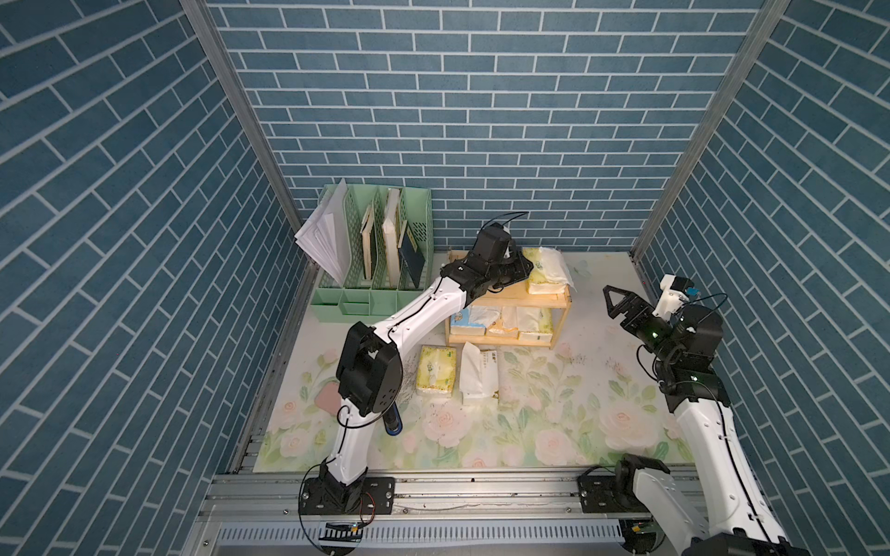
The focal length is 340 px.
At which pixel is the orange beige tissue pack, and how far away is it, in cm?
(498, 328), 96.0 cm
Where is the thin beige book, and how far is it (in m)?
(367, 225), 1.013 m
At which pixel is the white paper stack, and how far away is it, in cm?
(325, 240), 92.9 cm
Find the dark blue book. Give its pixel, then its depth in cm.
(410, 251), 110.7 cm
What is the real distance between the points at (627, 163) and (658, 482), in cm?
82.0
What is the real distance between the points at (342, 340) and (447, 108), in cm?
70.6
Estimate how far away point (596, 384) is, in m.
0.927
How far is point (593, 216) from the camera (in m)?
1.151
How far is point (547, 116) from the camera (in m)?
0.900
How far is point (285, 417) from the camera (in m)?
0.874
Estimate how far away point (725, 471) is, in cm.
44.4
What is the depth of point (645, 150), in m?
0.975
